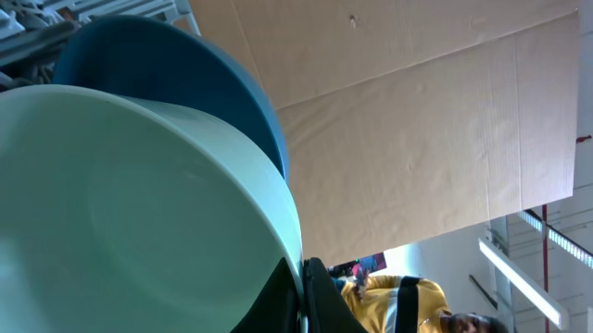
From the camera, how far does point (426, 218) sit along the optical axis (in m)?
0.721

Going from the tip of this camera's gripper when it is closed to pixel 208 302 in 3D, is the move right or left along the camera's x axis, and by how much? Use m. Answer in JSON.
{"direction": "left", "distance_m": 0.042}

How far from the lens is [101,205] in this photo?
0.423 ft

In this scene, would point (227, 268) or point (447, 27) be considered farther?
point (447, 27)

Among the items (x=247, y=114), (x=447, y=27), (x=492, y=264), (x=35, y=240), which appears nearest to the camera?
(x=35, y=240)

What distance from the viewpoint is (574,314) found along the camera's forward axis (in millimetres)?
3525

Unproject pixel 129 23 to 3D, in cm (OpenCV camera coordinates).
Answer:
(-11.2, -9.4, 19.6)

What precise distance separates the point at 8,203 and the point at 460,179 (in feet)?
2.461

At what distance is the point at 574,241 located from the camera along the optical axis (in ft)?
9.189

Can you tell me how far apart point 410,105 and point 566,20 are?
322 mm

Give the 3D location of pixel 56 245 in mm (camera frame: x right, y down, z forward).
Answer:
(-99, 32, 121)

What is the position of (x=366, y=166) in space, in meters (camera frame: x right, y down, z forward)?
(0.148, -0.002, 0.659)

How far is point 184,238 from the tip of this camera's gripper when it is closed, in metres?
0.062

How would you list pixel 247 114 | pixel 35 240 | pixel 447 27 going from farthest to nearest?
pixel 447 27
pixel 247 114
pixel 35 240

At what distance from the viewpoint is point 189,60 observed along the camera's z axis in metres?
0.210

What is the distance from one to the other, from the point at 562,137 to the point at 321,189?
0.545 m

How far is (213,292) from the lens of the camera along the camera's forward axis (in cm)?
14.1

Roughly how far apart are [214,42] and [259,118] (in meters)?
0.409

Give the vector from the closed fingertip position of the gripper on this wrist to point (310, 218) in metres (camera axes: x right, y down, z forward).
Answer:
(0.029, 0.087, 0.606)

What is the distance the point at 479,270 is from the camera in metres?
4.012

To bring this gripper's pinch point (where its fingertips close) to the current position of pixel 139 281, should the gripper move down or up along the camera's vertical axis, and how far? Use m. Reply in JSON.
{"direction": "down", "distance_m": 0.019}

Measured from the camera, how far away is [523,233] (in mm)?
3366

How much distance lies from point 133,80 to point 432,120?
571 mm

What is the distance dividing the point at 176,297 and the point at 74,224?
0.179ft

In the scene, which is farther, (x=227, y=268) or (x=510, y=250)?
(x=510, y=250)

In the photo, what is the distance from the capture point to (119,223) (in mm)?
134
